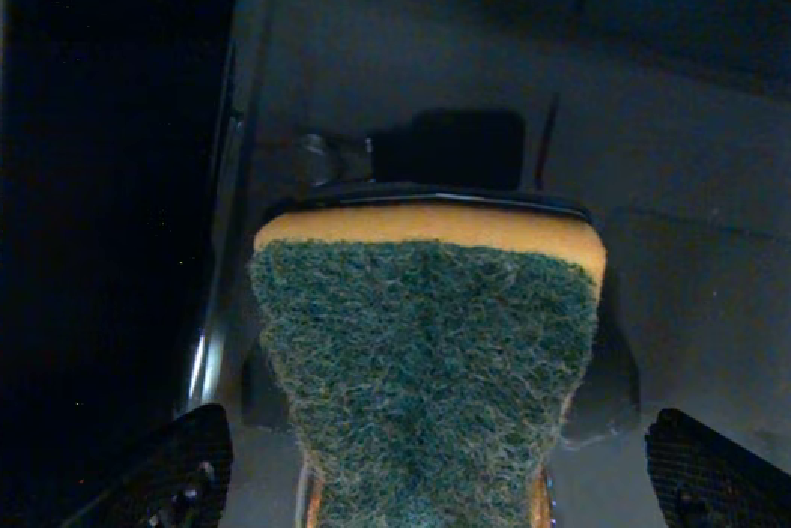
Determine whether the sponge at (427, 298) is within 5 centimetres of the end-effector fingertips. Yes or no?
Yes
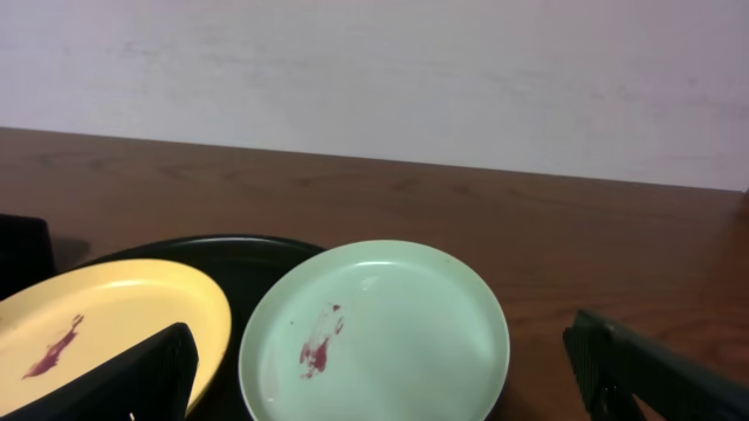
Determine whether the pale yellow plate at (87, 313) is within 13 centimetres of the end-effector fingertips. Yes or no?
No
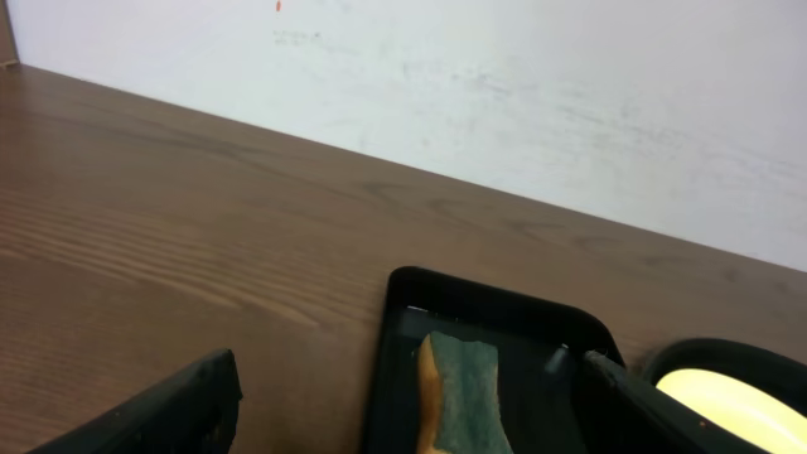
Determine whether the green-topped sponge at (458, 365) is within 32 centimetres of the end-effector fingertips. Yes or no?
Yes
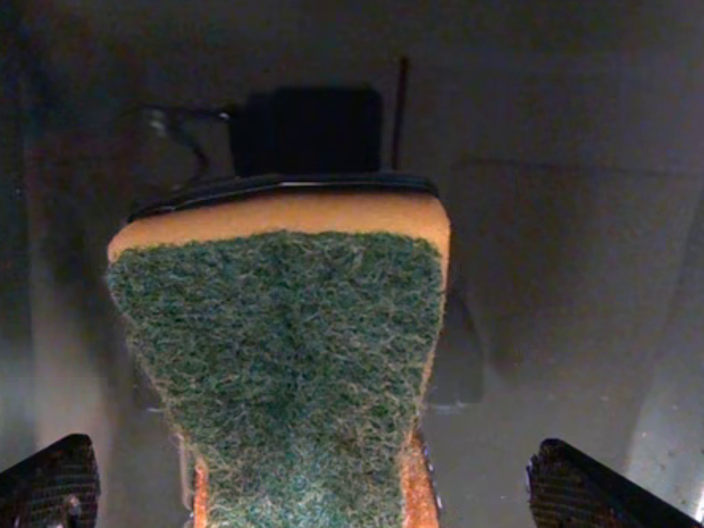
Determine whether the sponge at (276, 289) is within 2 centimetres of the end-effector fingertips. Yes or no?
No
